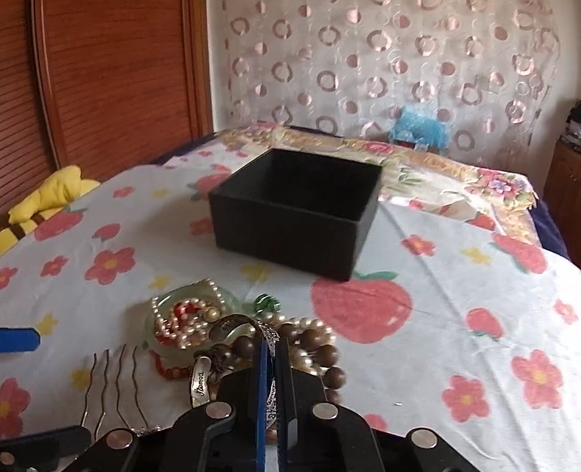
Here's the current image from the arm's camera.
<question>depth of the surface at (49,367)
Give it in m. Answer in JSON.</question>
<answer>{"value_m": 0.166}</answer>
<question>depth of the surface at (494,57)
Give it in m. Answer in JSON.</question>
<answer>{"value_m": 1.409}</answer>
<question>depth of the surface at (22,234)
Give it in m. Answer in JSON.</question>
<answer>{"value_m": 0.464}</answer>
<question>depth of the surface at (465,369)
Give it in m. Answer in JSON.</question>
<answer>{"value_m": 0.178}</answer>
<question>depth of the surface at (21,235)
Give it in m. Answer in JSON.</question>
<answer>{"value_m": 0.461}</answer>
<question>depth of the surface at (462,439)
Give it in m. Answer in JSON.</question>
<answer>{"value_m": 0.136}</answer>
